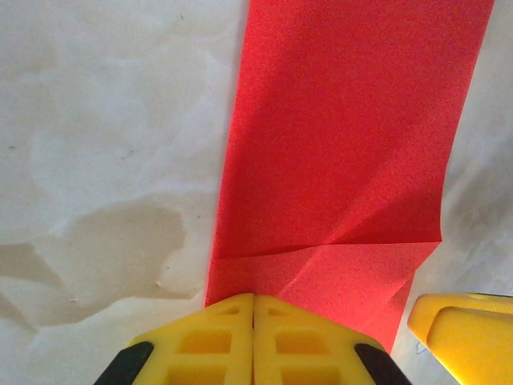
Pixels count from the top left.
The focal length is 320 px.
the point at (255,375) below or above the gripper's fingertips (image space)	below
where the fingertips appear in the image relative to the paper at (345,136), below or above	below
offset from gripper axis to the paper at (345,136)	2.7 centimetres right; 4.6 centimetres up
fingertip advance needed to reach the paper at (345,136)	2.4 centimetres
